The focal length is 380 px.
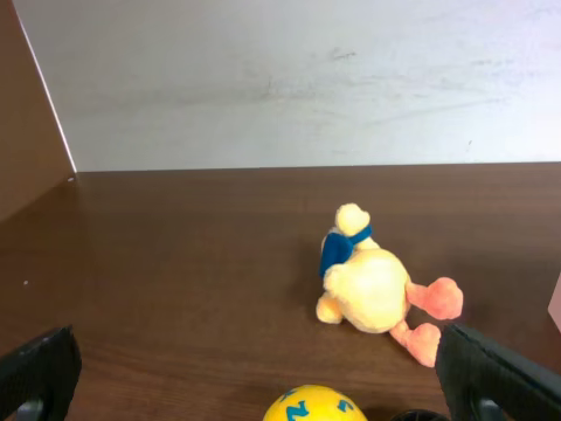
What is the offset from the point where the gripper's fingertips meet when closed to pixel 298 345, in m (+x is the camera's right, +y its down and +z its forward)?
(0.021, 0.078, 0.221)

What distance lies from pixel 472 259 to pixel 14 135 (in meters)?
0.686

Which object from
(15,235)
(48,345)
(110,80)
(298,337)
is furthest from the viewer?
(110,80)

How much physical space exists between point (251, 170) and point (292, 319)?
0.360 m

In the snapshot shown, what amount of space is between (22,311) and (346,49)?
20.49 inches

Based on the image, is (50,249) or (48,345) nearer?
(48,345)

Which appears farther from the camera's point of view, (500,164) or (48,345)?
(500,164)

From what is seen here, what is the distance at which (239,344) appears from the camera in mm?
322

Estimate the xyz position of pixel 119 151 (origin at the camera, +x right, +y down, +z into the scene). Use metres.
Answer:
(-0.302, -0.111, 0.696)

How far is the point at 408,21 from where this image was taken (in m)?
0.512

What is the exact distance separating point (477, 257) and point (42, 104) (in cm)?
71.9

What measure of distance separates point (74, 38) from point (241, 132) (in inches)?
12.43

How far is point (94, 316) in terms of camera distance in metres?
0.368

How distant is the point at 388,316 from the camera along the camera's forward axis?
30.0 centimetres

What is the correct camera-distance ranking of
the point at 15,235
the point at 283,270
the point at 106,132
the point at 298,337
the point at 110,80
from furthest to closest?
the point at 106,132 > the point at 110,80 > the point at 15,235 > the point at 283,270 > the point at 298,337

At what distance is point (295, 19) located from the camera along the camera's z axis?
0.534m

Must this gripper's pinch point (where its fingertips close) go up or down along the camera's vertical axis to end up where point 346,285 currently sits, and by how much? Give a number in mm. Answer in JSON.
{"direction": "down", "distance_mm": 24}

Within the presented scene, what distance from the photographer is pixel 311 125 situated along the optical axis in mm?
609

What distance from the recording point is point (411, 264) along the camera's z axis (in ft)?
1.293

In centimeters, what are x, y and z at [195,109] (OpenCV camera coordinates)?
(-14.2, -16.9, 62.8)

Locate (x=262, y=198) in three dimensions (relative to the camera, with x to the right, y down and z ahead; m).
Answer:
(-0.027, -0.018, 0.558)

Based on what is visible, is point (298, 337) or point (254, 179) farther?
point (254, 179)

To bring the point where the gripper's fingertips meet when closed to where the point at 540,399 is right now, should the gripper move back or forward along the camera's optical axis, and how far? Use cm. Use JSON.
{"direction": "back", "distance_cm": 3.1}

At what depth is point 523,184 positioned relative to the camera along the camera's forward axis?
0.520 meters

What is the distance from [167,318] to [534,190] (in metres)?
0.478

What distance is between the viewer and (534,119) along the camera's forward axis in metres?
0.547

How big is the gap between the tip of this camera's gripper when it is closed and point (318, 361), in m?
0.225
